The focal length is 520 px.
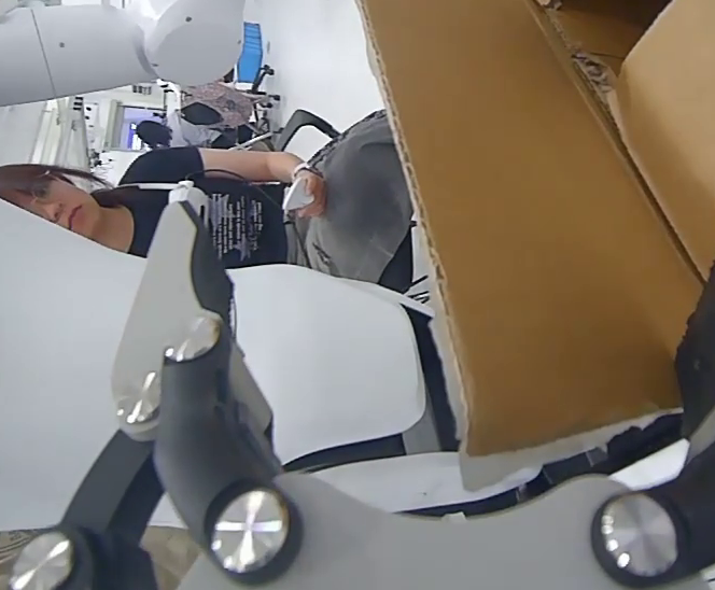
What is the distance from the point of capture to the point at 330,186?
40.21 inches

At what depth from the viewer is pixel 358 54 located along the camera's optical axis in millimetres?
2522

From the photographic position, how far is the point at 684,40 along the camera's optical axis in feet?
0.427

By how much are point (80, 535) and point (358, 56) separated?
273.4 centimetres

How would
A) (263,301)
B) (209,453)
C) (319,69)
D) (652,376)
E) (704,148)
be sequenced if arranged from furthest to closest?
(319,69) → (263,301) → (704,148) → (652,376) → (209,453)

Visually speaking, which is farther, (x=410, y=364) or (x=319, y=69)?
(x=319, y=69)

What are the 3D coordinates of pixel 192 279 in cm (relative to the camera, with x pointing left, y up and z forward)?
(3.0, 0.3, 10.4)

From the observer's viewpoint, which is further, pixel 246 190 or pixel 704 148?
pixel 246 190

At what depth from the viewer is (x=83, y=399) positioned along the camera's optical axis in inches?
15.94

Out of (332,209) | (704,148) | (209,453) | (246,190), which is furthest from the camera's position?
(246,190)

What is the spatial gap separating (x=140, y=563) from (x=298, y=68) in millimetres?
3763

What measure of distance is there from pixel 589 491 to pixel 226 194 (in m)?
1.234

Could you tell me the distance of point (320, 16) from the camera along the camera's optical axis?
305.9cm

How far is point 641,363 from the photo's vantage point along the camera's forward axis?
0.349ft

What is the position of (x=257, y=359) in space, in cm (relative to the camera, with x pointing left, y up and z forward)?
(8.0, -5.0, 46.2)

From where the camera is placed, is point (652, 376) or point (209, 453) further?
point (652, 376)

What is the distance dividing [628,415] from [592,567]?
0.160 feet

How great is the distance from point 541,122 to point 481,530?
0.116 metres

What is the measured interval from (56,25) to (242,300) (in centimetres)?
33.3

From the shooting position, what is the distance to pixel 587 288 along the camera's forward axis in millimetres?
113

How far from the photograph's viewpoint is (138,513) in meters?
0.091

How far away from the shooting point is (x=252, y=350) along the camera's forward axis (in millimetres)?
463

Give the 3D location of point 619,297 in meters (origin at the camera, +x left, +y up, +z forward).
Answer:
(-0.060, -0.002, 0.114)
